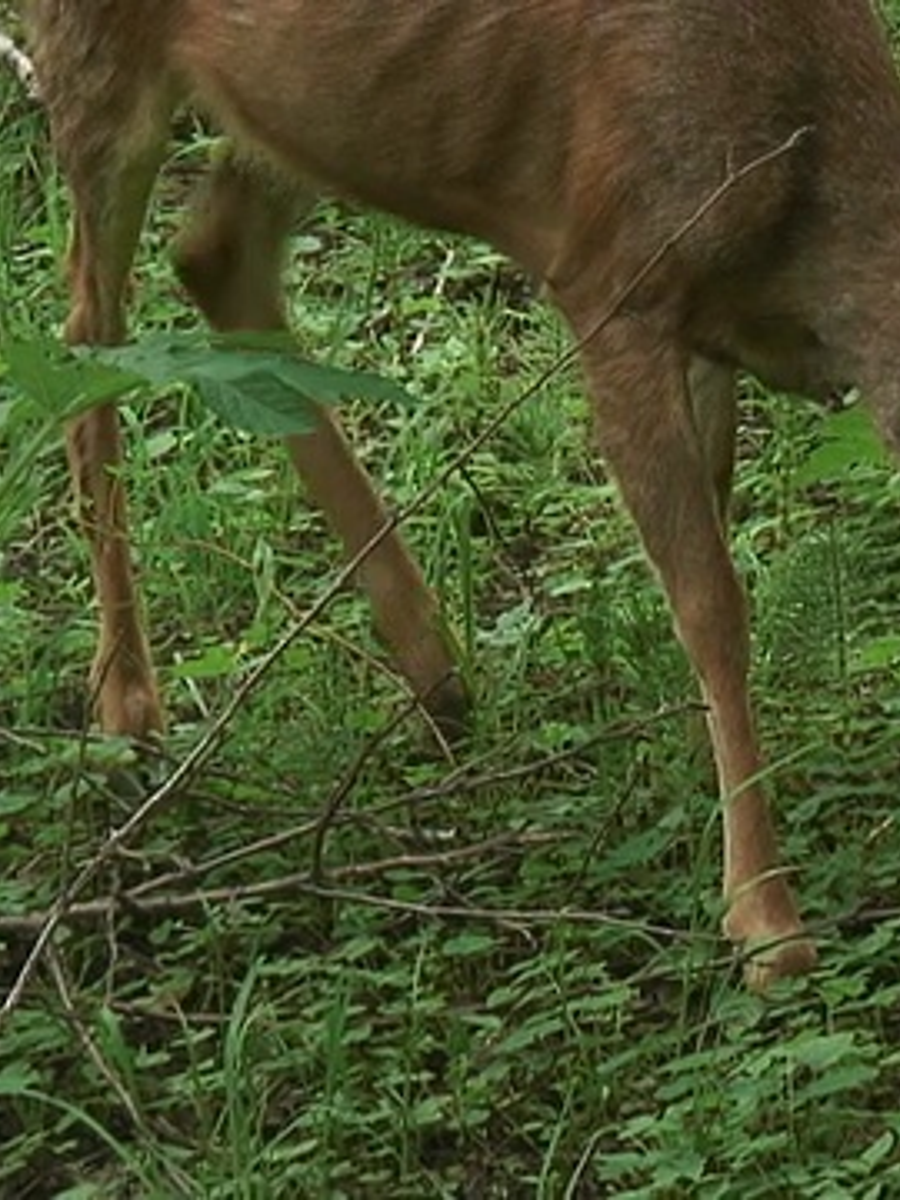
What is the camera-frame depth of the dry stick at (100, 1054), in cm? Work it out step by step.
Edges: (48, 950), (150, 1145)
Physical span parallel to the image plane ≈ 30.0 cm
Apparent span = sqrt((150 - 48)^2 + (1145 - 950)^2) = 220 px
Focal length ≈ 7750 px
Distance = focal length * physical span / apparent span = 7750 * 30.0 / 220 = 1056.8 cm
